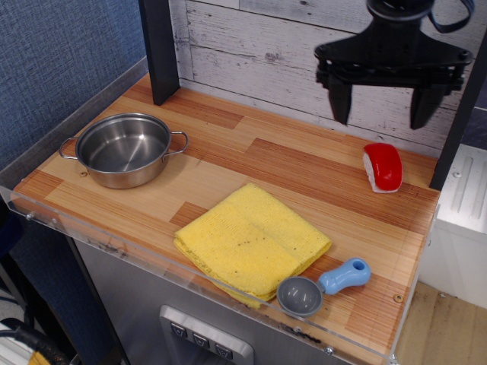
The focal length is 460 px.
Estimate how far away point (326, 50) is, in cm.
32.4
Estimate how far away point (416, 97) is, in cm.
35.2
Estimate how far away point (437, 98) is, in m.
0.322
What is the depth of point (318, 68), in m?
0.341
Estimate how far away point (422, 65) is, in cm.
30.6
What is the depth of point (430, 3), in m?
0.270
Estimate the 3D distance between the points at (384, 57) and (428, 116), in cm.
6.5
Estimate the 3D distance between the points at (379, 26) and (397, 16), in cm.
1.8
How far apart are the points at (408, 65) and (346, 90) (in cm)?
4.6
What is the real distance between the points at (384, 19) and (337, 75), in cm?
6.3
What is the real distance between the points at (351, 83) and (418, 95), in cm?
5.4
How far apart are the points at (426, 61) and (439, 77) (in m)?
0.018
